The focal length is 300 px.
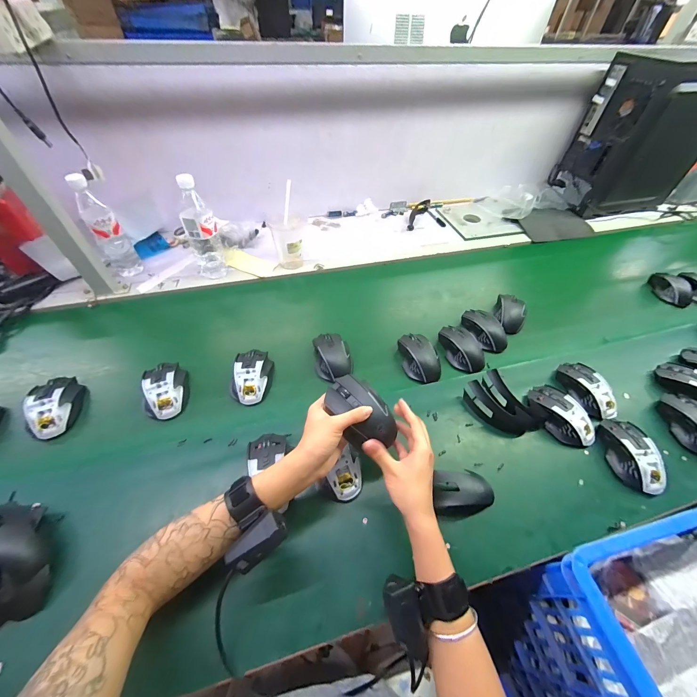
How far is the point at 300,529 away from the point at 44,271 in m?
0.831

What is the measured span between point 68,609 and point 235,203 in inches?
34.73

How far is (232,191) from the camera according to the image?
832 mm

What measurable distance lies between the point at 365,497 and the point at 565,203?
1.184 m

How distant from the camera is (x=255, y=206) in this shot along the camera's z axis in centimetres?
88.7

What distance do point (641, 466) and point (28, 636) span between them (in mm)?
843

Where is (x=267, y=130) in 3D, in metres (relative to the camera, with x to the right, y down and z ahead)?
(-0.206, -0.556, 0.768)

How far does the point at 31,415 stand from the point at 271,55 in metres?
0.849

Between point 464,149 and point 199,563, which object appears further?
point 464,149

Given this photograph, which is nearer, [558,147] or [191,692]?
[191,692]

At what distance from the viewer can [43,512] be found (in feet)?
1.369

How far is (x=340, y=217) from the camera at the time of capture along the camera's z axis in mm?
1002

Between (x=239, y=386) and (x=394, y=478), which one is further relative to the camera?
(x=239, y=386)

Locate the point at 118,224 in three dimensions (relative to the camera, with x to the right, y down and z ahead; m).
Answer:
(-0.525, -0.282, 0.688)

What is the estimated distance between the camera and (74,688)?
0.728 ft

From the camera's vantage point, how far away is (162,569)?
33.3 cm

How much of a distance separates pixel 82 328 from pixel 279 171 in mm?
632

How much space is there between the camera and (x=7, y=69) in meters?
0.446

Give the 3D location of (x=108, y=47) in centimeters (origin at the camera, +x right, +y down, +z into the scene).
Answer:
(-45.3, -56.8, 56.9)

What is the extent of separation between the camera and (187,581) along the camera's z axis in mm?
347

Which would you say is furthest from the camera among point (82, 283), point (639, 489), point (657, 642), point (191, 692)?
point (82, 283)

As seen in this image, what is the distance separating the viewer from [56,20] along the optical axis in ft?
2.058

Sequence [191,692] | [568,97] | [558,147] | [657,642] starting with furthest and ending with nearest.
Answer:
[558,147] > [568,97] > [657,642] > [191,692]
